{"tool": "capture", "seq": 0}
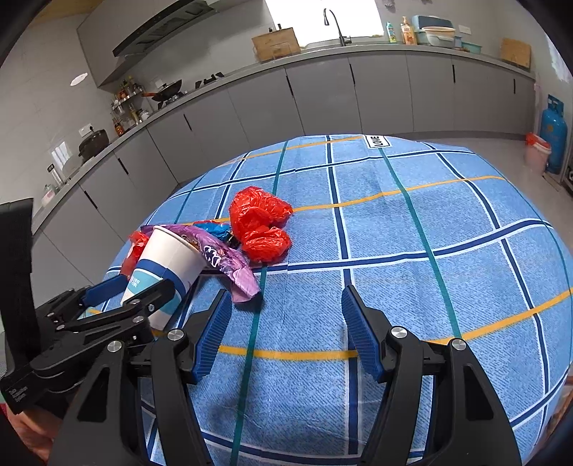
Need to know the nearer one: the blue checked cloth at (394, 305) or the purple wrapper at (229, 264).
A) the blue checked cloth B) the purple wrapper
A) the blue checked cloth
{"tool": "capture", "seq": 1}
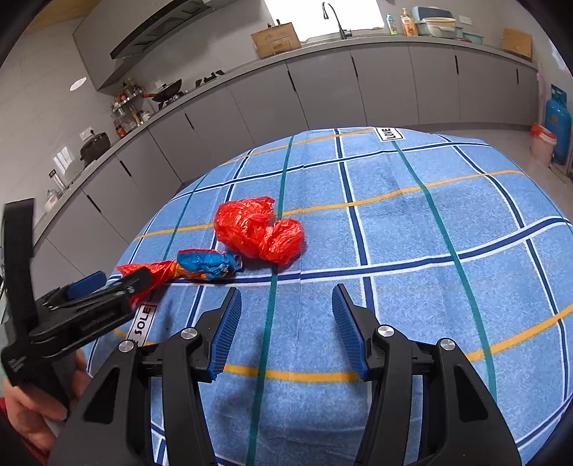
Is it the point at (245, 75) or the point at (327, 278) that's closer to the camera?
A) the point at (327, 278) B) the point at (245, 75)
A) the point at (327, 278)
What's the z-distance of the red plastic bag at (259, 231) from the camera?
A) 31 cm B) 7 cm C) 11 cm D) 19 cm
D) 19 cm
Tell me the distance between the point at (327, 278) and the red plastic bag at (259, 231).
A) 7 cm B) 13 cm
A) 7 cm
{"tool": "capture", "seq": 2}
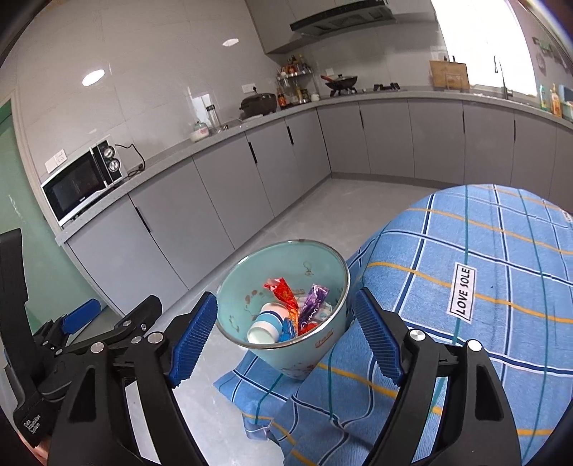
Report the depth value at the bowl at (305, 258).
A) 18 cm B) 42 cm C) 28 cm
B) 42 cm
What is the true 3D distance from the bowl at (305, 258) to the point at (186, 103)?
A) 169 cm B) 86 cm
A) 169 cm
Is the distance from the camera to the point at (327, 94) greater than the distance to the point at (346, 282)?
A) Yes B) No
A) Yes
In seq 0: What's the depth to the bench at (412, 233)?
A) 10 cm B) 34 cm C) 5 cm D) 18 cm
D) 18 cm
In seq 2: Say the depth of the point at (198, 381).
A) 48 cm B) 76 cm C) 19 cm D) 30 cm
B) 76 cm
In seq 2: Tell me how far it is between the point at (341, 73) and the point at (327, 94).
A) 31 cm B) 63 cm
A) 31 cm
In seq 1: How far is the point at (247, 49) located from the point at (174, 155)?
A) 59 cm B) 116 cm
B) 116 cm
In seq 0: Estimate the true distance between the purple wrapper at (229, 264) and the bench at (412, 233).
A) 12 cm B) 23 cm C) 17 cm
C) 17 cm
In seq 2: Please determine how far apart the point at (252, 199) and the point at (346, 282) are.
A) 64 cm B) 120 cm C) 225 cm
B) 120 cm
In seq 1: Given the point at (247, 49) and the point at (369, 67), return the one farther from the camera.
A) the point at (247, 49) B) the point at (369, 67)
A) the point at (247, 49)
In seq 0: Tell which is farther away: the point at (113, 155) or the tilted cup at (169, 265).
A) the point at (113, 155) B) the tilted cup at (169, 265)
A) the point at (113, 155)
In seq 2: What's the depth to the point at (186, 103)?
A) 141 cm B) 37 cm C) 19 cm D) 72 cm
A) 141 cm
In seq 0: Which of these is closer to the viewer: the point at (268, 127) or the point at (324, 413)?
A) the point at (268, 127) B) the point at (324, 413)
B) the point at (324, 413)
